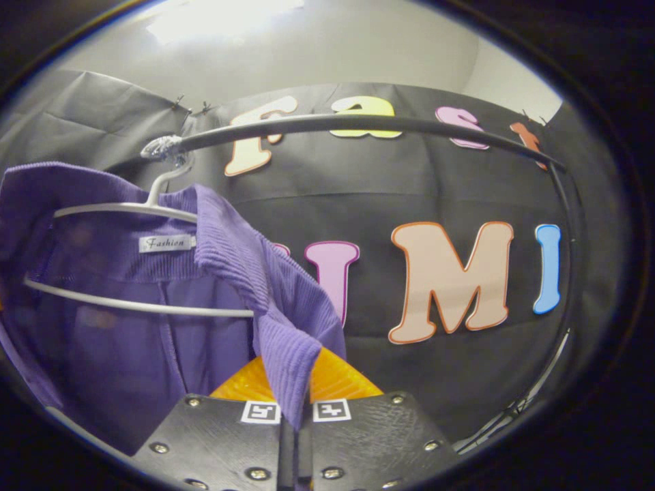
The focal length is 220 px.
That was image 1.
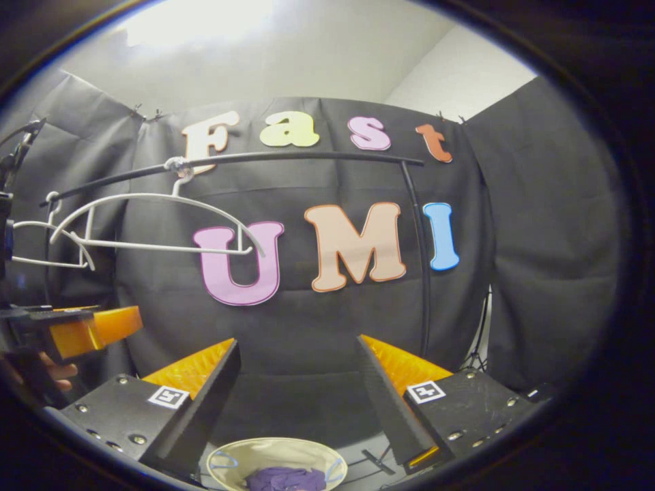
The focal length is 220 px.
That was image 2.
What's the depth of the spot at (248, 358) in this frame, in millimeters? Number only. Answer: 586
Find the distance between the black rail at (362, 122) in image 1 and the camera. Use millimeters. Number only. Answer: 162
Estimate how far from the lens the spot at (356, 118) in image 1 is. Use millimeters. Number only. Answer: 161
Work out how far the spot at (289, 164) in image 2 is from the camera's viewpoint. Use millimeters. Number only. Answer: 732
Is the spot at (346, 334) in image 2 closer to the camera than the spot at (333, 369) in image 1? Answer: no
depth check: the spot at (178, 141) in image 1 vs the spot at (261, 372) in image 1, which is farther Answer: spot at (178, 141) in image 1
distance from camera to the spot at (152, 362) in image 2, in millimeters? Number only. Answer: 458
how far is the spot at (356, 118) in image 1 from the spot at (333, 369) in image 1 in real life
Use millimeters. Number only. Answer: 209
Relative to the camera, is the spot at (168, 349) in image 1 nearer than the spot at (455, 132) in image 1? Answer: yes
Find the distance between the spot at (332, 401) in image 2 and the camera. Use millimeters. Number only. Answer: 604
